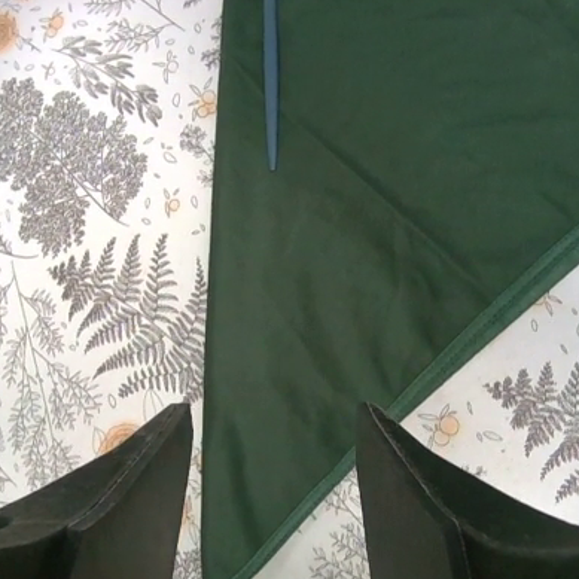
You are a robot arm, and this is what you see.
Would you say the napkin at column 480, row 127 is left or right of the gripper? right
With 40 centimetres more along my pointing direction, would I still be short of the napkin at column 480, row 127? no
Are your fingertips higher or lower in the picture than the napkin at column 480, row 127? lower
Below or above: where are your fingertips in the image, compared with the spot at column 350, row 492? above
